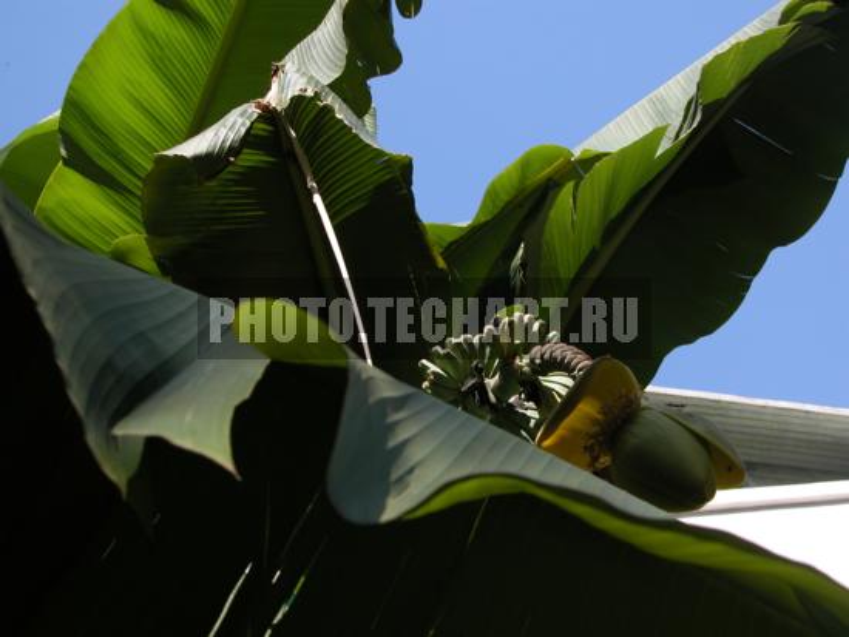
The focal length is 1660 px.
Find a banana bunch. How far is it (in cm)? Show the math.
Location: (584, 414)
Edges: (436, 349), (738, 485)
Span in the image = √((738 − 436)² + (485 − 349)²) = 331 px
Physical span ≈ 44.9 cm
Depth = focal length × physical span ÷ span in the image = 1660 × 44.9 ÷ 331 = 225.2 cm
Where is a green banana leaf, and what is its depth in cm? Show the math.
Location: (272, 208)
Edges: (152, 171), (432, 252)
Span in the image = √((432 − 152)² + (252 − 171)²) = 291 px
Physical span ≈ 46.2 cm
Depth = focal length × physical span ÷ span in the image = 1660 × 46.2 ÷ 291 = 263.5 cm
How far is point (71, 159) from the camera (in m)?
2.794
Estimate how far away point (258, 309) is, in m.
1.870
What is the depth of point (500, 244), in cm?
298.0
